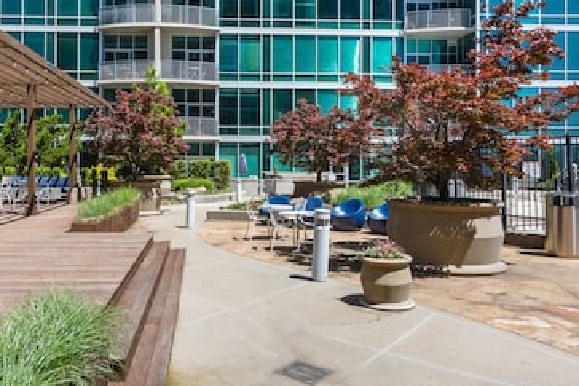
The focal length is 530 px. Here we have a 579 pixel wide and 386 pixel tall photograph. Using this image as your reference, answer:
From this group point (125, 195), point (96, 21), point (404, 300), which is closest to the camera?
point (404, 300)

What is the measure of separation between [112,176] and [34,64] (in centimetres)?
1189

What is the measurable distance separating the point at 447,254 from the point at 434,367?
14.5 ft

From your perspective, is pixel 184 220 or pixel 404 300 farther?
pixel 184 220

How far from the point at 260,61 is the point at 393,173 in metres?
23.6

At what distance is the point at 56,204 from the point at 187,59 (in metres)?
17.4

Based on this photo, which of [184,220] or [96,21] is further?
[96,21]

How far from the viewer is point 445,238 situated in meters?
9.56

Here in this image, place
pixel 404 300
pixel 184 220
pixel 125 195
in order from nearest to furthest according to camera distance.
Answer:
pixel 404 300 → pixel 125 195 → pixel 184 220

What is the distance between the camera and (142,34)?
30.4m

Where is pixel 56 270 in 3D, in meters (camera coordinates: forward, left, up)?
(6.46, 2.90, -0.96)

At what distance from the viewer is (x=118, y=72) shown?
29.5 metres

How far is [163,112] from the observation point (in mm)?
21228

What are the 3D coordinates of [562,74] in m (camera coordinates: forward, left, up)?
(32.92, -15.87, 7.10)

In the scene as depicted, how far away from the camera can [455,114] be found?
29.3 feet

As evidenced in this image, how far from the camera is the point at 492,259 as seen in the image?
32.1 feet

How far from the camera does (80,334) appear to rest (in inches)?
141

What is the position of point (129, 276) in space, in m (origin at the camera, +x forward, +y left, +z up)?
(6.75, 2.05, -1.06)

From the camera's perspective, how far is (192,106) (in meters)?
31.4

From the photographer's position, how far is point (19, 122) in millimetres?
25898

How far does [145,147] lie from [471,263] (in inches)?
454

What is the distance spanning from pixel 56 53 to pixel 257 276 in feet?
86.0
